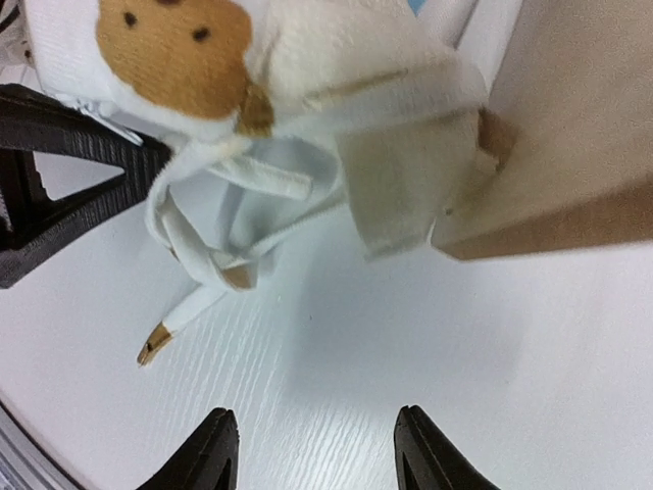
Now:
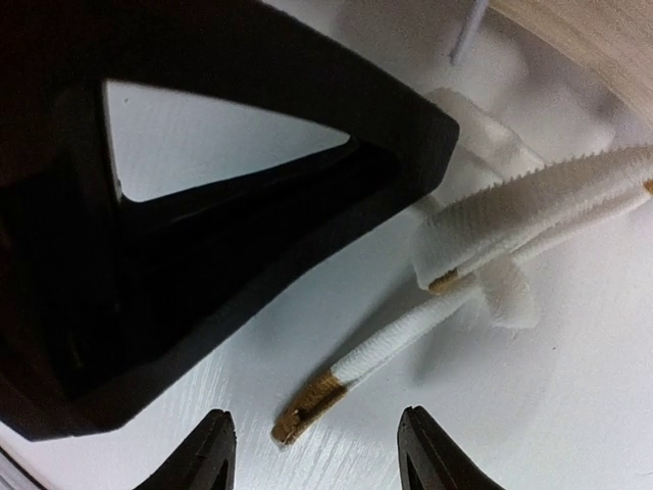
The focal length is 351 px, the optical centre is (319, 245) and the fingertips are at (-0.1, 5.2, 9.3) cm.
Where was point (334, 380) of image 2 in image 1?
[165, 329]
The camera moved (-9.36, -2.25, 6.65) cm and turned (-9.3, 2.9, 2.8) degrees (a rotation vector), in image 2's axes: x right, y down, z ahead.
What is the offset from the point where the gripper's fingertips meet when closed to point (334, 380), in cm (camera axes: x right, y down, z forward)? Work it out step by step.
Same point in image 1: (165, 329)
Lens distortion: too large to triangulate
Estimated depth ≈ 10.6 cm
Right of the camera ≈ 0.5 cm
Down from the camera ≈ 4.3 cm
From the fingertips = (right, down, depth) - fingertips = (0.5, 4.3, 10.6) - (-0.1, 5.2, 9.3) = (0.6, -0.9, 1.3) cm
Would the fingertips close on that exact spot? no
